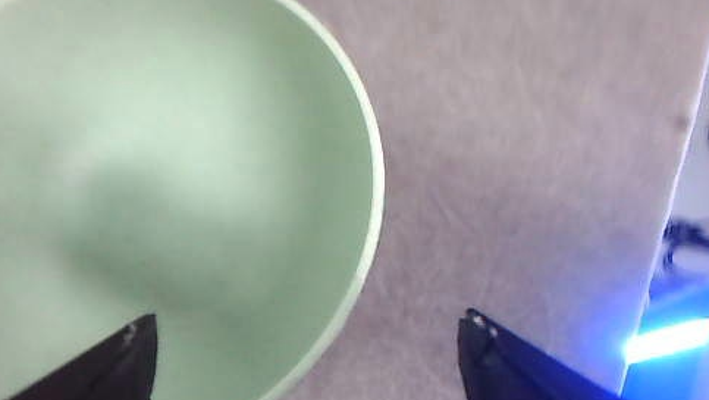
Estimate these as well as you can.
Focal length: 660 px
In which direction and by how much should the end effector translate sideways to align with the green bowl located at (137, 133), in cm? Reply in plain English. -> In the left-right direction, the green bowl located at (137, 133) is displaced from the claw by 7.3 centimetres left.
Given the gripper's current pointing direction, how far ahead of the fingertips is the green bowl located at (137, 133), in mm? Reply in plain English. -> Along the gripper's pointing direction, the green bowl located at (137, 133) lies ahead of the fingertips by 161 millimetres.
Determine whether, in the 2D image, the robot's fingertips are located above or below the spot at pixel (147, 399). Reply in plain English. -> The robot's fingertips appear above the spot at pixel (147, 399) in the 2D image.
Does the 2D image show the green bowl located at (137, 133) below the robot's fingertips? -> No.
